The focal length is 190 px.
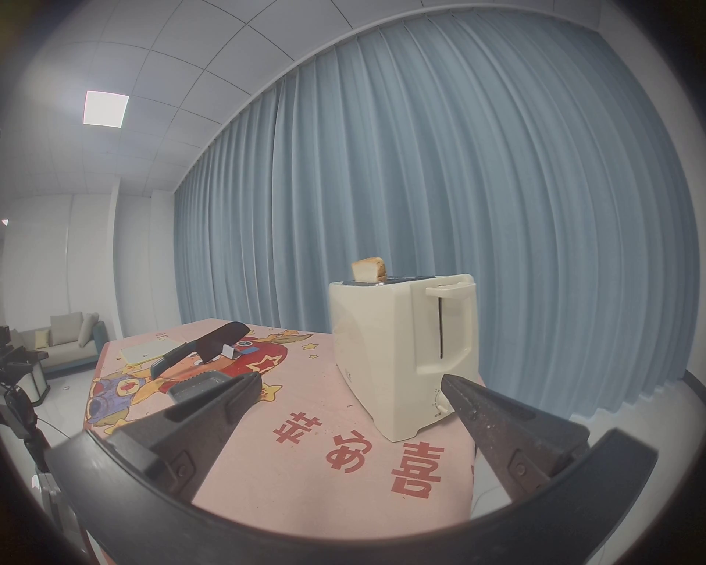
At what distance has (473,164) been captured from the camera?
0.714m

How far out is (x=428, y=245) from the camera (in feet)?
2.750

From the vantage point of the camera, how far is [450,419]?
0.562ft

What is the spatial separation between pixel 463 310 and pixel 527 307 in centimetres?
82.5

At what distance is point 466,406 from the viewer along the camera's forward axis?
70mm

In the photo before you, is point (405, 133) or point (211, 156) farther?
point (211, 156)

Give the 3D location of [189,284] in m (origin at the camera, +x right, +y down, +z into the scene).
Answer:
(-2.441, 0.040, 2.335)

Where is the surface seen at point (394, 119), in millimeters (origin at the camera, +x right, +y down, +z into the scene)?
(246, -943, 882)

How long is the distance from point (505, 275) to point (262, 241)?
155.0 cm

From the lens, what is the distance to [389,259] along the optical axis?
931 millimetres

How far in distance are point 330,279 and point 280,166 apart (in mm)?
938

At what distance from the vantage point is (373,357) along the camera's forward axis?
177mm

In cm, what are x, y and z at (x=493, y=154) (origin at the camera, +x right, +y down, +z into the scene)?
(65.8, -59.8, 65.8)

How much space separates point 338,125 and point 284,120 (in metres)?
0.605

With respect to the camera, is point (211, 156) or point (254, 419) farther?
point (211, 156)

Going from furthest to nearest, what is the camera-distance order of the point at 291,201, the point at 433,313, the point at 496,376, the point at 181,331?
the point at 291,201
the point at 496,376
the point at 181,331
the point at 433,313

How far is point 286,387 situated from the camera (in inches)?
10.91

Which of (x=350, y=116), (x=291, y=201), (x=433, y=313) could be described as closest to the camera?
(x=433, y=313)

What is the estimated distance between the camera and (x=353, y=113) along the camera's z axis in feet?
3.177

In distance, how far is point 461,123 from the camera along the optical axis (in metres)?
0.695

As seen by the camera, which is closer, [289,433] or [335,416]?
[289,433]

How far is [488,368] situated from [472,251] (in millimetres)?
595

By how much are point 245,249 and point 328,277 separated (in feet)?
3.010
